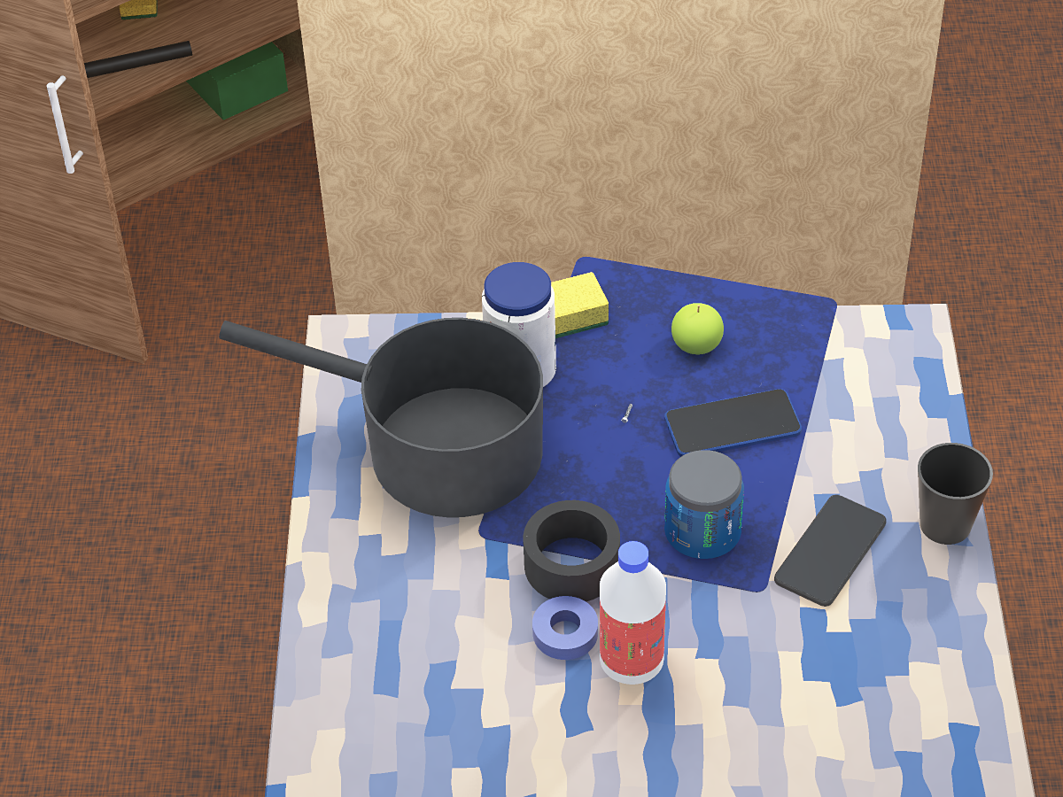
1. Please compare the spot at (446, 429) and the spot at (999, 545) and say which is nearer to the camera.
spot at (446, 429)
2. How far into the scene is the phone at (830, 550), counting from the camera? Measure in feet. Leave out the unit.
8.0
3. How much distance separates the camera from the cup at (951, 491)? Measure in feet. Leave out the unit.
8.1
4. depth from camera for the spot at (456, 437)
Measure in feet. Leave out the unit.
8.4
5. Depth reading at the spot at (211, 634)? Measure in feet. Leave out the unit.
10.3
6. depth from camera for the spot at (519, 460)
Measure in feet. Leave out the unit.
8.0
7. distance from the cup at (951, 491) to the phone at (830, 550)? Measure in feet. Leave out the unit.
0.5
8. Find the depth of the spot at (515, 283). Measure in feet. Leave out the unit.
8.3
